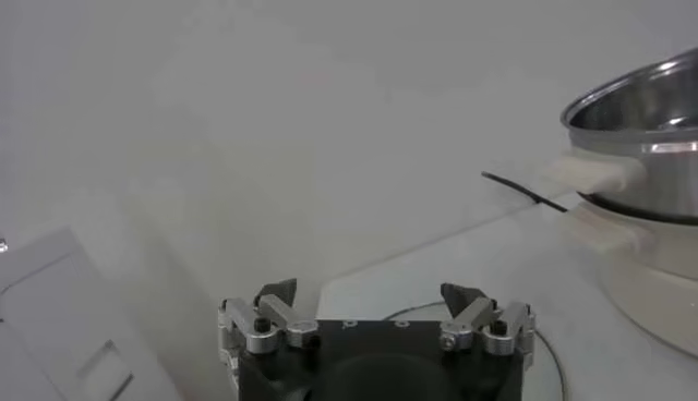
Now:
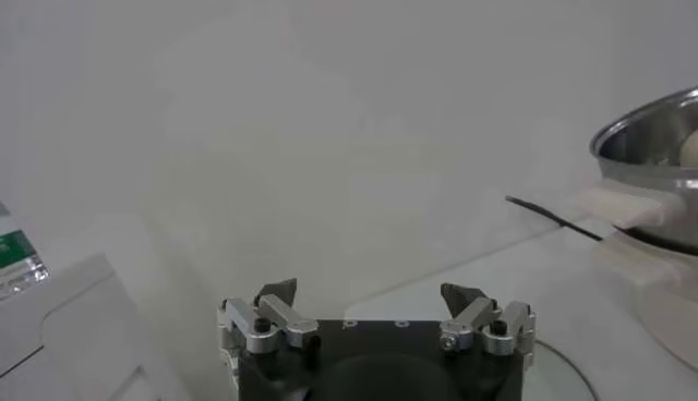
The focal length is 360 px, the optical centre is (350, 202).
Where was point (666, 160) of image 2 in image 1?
[634, 128]
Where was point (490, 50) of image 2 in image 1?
[469, 23]
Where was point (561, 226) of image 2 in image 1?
[536, 202]
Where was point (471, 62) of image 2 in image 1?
[450, 35]
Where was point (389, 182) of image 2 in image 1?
[366, 157]
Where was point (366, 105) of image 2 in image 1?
[343, 77]
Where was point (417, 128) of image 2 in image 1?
[394, 102]
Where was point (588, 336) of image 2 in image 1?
[555, 306]
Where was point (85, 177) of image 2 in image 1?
[49, 148]
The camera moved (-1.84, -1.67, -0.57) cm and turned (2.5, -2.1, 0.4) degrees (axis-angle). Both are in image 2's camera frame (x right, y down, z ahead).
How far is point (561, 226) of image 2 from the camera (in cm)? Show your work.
In image 1: (536, 202)
Lens distortion: small
Without the rotation = (536, 202) rotated by (-2.5, 2.1, -0.4) degrees = (553, 217)
Shift in y = 217 - 226 = -9 px, too small to triangulate
Depth ~ 67.9 cm
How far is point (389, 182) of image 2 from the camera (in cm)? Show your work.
In image 1: (366, 157)
Lens distortion: small
Without the rotation = (366, 157) rotated by (-2.5, 2.1, -0.4) degrees = (379, 173)
Shift in x = 379 - 389 = -10 px
Pixels from centre = 379 - 350 = 29 px
Depth = (focal length * move right - pixels from centre * move ahead) / shift = (360 * (-1.84) - 29 * (-0.57)) / (-10) = (-662.4 - (-16.53)) / (-10) = -645.87 / (-10) = 64.6 cm
